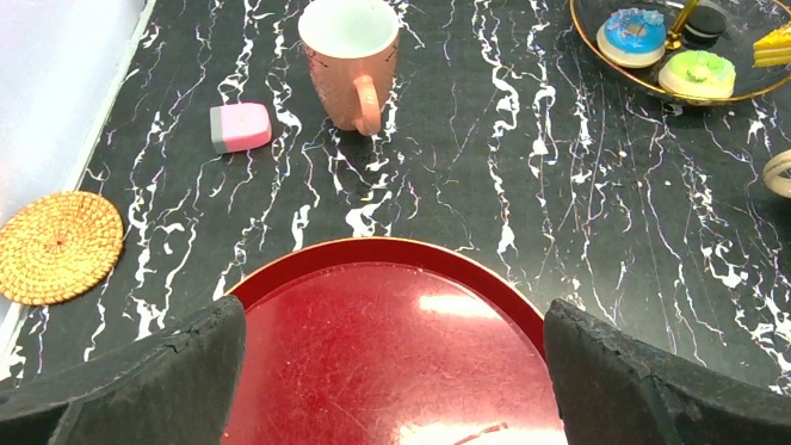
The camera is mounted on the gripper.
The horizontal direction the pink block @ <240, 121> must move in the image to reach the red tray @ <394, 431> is right.
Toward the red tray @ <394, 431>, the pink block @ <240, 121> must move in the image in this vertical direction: down.
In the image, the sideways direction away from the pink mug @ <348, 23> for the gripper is right.
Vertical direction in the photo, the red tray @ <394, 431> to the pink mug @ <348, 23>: up.
